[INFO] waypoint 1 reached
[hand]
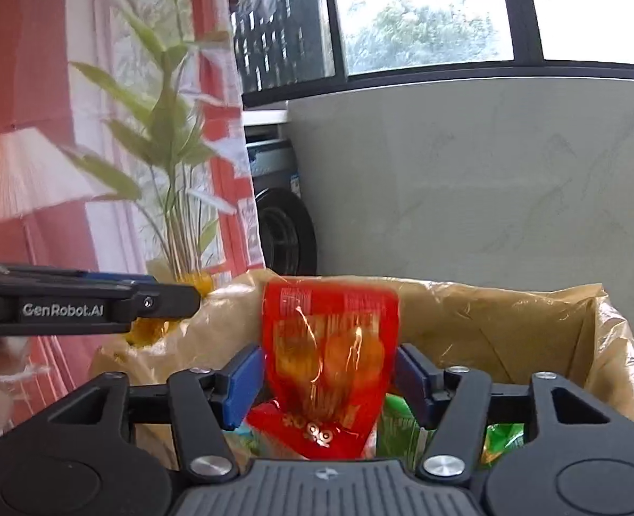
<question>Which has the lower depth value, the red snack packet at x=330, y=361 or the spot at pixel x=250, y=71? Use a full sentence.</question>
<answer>Measured from the camera, the closer of the red snack packet at x=330, y=361 and the spot at pixel x=250, y=71 is the red snack packet at x=330, y=361.</answer>
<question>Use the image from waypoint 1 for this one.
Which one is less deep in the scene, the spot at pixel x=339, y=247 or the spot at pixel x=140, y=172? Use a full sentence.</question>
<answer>Between the spot at pixel x=140, y=172 and the spot at pixel x=339, y=247, the nearer to the camera turns out to be the spot at pixel x=140, y=172.</answer>
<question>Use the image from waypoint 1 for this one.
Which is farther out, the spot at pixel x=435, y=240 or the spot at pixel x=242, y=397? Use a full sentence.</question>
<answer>Comparing the spot at pixel x=435, y=240 with the spot at pixel x=242, y=397, the object at greater depth is the spot at pixel x=435, y=240.</answer>
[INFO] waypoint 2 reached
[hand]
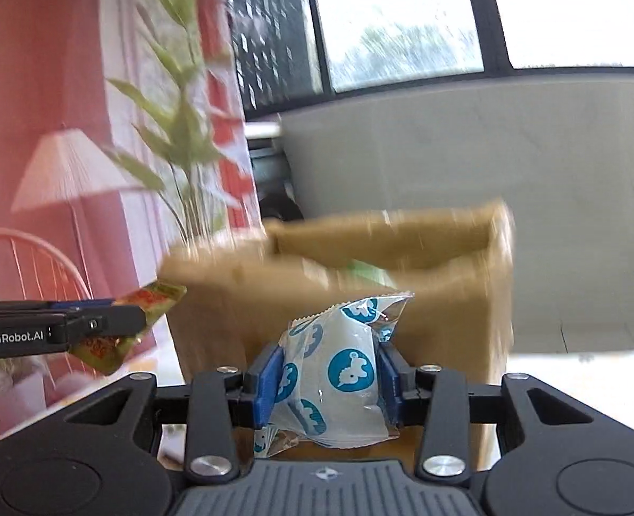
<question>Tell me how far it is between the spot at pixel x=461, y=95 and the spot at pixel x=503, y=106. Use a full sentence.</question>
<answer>Between the spot at pixel x=461, y=95 and the spot at pixel x=503, y=106, the distance is 6.4 in.</answer>
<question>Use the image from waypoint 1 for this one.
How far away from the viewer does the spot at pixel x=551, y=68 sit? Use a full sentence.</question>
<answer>Looking through the camera, the spot at pixel x=551, y=68 is about 43.4 in away.</answer>
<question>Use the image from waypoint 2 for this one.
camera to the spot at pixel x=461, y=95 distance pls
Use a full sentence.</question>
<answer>Relative to the camera, the spot at pixel x=461, y=95 sits at a depth of 51.8 in.</answer>
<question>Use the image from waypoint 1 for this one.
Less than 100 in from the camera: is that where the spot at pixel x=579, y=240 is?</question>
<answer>Yes</answer>
